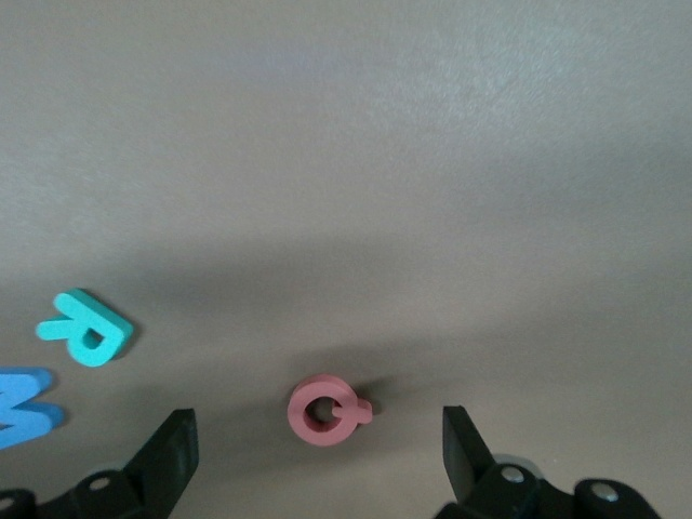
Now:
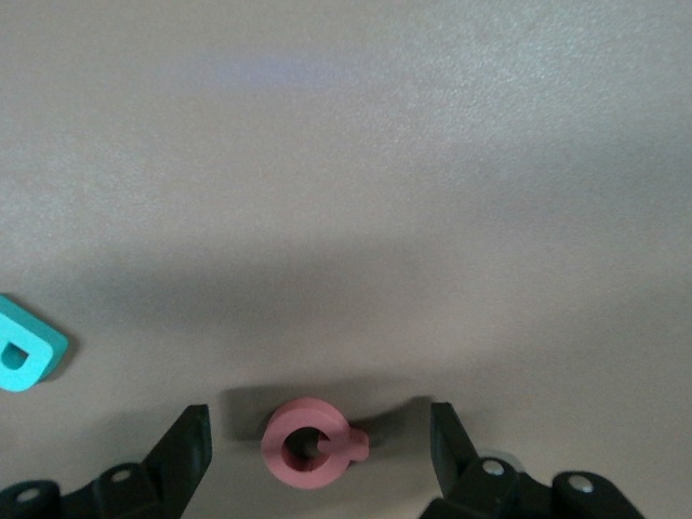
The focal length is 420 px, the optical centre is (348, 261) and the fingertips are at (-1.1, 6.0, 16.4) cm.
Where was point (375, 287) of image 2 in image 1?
[379, 275]
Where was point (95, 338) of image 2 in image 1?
[154, 325]
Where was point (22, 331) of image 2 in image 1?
[98, 319]
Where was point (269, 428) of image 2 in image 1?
[293, 398]
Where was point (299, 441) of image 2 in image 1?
[318, 406]
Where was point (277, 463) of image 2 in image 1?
[300, 425]
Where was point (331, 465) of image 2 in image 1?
[343, 426]
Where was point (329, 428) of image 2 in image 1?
[341, 398]
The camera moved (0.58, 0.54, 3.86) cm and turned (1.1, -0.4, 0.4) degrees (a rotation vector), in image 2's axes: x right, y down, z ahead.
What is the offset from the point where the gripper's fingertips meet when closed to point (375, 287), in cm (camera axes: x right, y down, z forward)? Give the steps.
Same point in image 1: (379, 275)
Lens distortion: small
With the camera's turn undone = (379, 275) rotated by (-1.1, 0.4, -0.4) degrees = (382, 283)
Disparity in x = 382 - 375 = 7 px, too small to triangulate
Estimated depth ~ 14.9 cm
Right of the camera = (x - centre x) * depth / focal length = (375 - 348) * 14.9 / 420 = 1.0 cm
Down from the camera = (y - centre y) * depth / focal length = (287 - 261) * 14.9 / 420 = 0.9 cm
From the fingertips = (right, down, depth) - fingertips = (1.0, 0.9, 14.9) - (-1.1, 6.0, 16.4) = (2.1, -5.1, -1.5) cm
Between the fingers? no
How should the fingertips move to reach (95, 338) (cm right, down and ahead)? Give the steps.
Same point in image 1: (154, 325)
Lens distortion: small
With the camera's turn undone = (154, 325) rotated by (-1.1, 0.4, -0.4) degrees = (157, 334)
Disparity in x = 157 - 95 = 62 px
Pixels from centre = 157 - 348 = -191 px
Depth = (focal length * move right - pixels from centre * move ahead) / disparity = (420 * 0.58 - (-191) * 3.86) / 62 = (243.6 - (-737.26)) / 62 = 980.86 / 62 = 15.8 cm
Right of the camera = (x - centre x) * depth / focal length = (95 - 348) * 15.8 / 420 = -9.5 cm
Down from the camera = (y - centre y) * depth / focal length = (338 - 261) * 15.8 / 420 = 2.9 cm
From the fingertips = (right, down, depth) - fingertips = (-9.5, 2.9, 15.8) - (-1.1, 6.0, 16.4) = (-8.4, -3.1, -0.6) cm
Between the fingers? no
